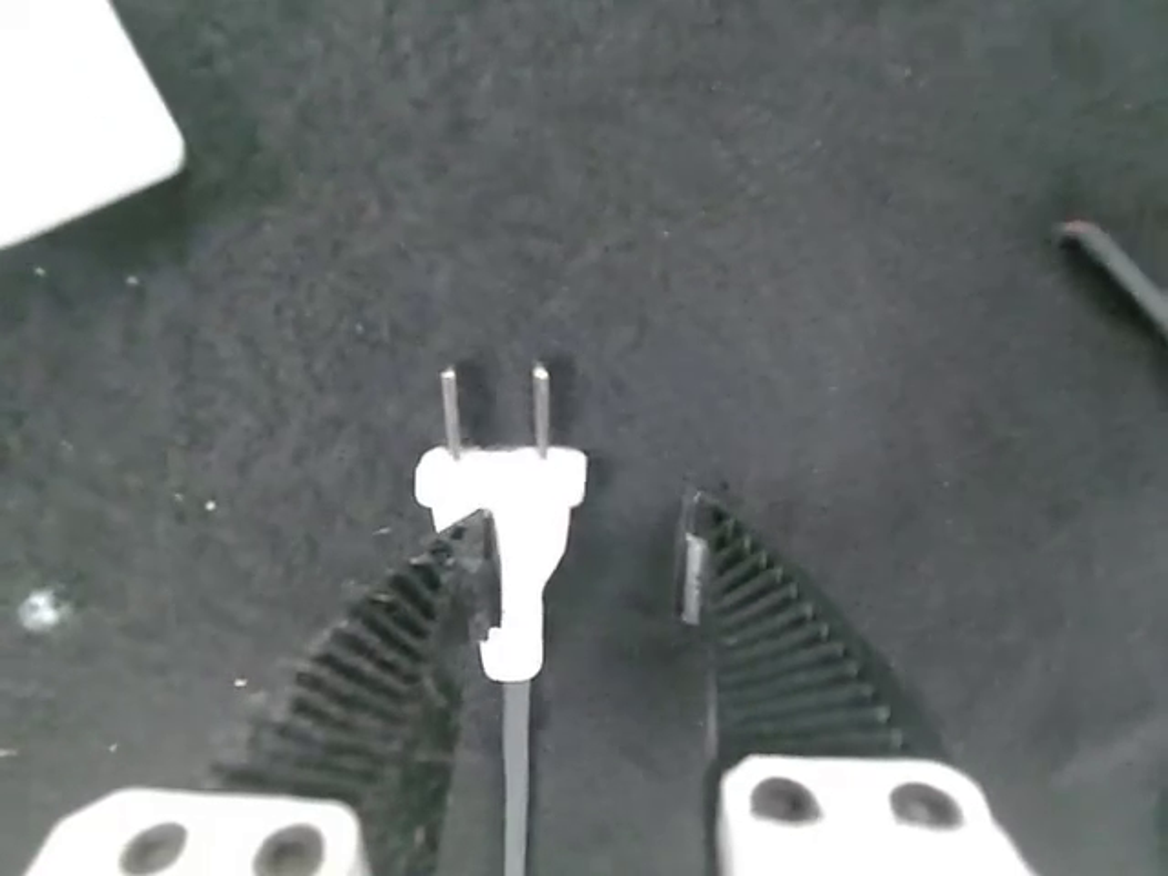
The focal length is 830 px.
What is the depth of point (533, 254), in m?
0.115
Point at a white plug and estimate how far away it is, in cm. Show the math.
Position in the image: (530, 488)
Edge pixels: (417, 497), (565, 534)
Span in pixels = √((565 - 417)² + (534 - 497)²) = 153 px
Physical span ≈ 2.3 cm
Distance from the camera = focal length · physical span / span in pixels = 830 · 2.3 / 153 = 12.5 cm
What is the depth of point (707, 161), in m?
0.111
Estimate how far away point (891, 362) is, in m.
0.125
